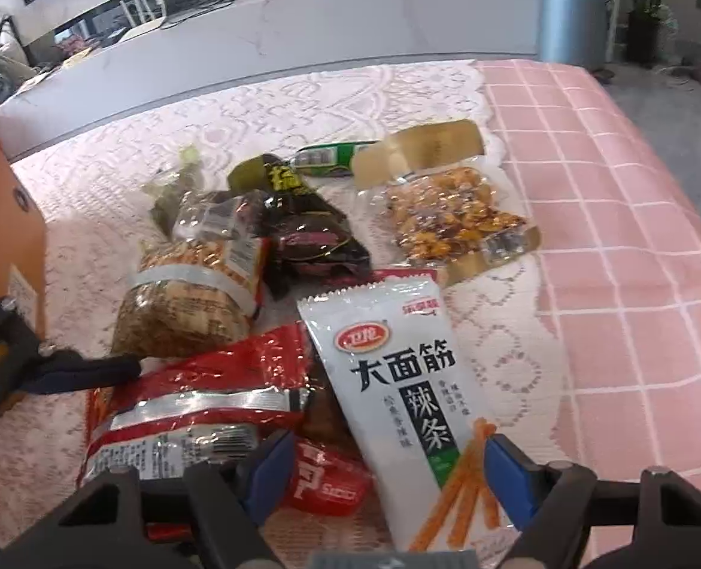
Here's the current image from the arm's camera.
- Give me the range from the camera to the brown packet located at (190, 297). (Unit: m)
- Around 0.194 m.
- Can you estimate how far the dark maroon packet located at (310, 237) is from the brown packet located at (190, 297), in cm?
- That's roughly 7.5 cm.
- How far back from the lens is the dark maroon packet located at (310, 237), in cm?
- Close to 24.1 cm.
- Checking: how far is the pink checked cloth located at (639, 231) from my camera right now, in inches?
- Somewhere near 9.7 in.
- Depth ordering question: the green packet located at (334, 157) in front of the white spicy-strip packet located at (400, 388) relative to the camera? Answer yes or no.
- No
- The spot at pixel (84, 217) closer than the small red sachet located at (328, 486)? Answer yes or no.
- No
